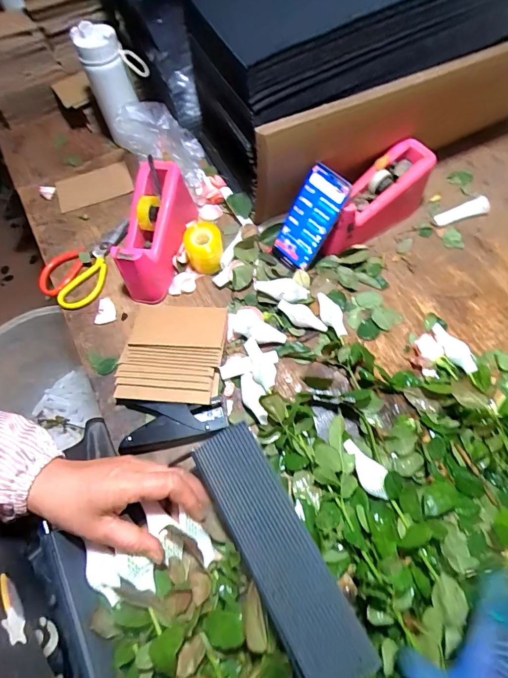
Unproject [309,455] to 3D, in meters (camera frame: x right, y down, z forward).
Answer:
(0.071, 0.149, 0.496)

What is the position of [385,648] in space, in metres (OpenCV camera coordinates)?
(0.138, 0.323, 0.406)

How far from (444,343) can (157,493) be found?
433mm

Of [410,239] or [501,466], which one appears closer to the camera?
[501,466]

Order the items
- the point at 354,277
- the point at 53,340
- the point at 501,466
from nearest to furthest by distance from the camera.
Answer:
1. the point at 501,466
2. the point at 354,277
3. the point at 53,340

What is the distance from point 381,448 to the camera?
1.740ft

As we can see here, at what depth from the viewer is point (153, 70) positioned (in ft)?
2.278

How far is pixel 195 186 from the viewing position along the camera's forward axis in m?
0.693

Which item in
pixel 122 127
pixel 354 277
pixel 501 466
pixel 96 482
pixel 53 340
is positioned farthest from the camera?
pixel 53 340

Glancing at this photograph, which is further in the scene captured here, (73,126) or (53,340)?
(53,340)

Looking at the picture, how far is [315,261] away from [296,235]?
5.4 centimetres

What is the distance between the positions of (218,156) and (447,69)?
42.8 cm

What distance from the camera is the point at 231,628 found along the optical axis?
32.1 centimetres

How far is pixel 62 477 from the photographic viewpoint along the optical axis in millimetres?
359

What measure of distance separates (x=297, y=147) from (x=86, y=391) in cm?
116.3

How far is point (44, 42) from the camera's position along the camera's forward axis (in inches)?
31.62

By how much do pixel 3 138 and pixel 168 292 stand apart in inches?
21.97

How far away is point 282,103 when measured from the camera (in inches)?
21.84

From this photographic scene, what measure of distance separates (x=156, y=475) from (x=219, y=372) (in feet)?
0.764

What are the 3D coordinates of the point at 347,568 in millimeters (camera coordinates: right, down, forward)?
(111, 272, 460)

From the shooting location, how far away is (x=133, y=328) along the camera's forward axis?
0.627 meters

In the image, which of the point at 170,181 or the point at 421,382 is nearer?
the point at 421,382

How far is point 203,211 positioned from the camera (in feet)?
2.365
